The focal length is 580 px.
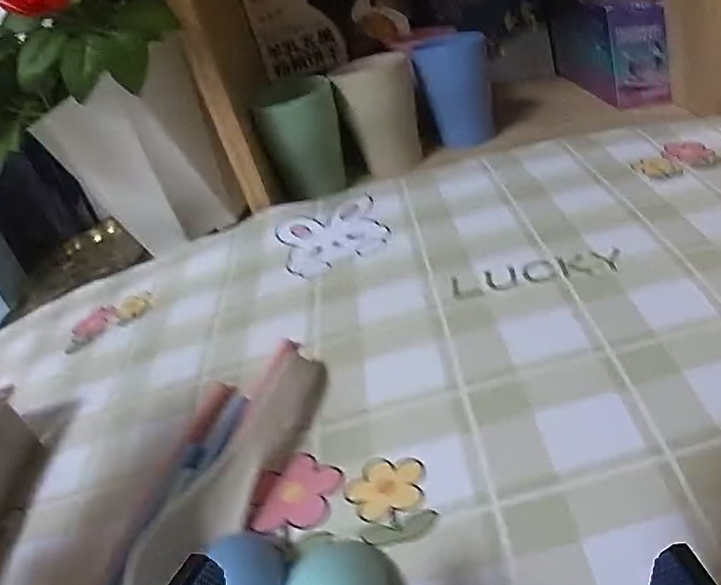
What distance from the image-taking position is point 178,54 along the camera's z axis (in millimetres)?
444

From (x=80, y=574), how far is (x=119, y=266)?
41.5cm

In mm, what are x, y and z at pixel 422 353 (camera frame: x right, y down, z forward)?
(29, 28, 270)

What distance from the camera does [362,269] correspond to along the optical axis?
0.353 metres

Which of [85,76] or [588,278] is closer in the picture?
[588,278]

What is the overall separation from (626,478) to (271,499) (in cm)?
13.8

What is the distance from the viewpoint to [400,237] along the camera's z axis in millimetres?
373

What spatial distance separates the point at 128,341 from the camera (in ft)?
1.247

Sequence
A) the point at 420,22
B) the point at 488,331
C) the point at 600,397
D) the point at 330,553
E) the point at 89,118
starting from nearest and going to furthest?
the point at 330,553, the point at 600,397, the point at 488,331, the point at 89,118, the point at 420,22

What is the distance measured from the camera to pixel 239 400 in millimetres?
279

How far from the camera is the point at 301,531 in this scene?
205 millimetres

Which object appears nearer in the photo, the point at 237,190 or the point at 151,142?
the point at 151,142

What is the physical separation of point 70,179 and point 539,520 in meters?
0.748

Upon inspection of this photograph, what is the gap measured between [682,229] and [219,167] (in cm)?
37.9

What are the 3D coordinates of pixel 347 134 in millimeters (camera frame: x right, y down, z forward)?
(-14, -147, 531)

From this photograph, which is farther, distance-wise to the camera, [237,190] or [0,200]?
[0,200]

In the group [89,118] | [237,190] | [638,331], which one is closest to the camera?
[638,331]

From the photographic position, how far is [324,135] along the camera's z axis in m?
0.491

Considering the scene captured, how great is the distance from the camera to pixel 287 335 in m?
0.318

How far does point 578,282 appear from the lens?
0.920 feet

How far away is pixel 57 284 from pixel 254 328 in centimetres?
41.5

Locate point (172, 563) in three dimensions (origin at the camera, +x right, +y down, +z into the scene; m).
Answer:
(-0.071, 0.094, 0.187)

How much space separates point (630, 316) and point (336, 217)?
23.7 cm
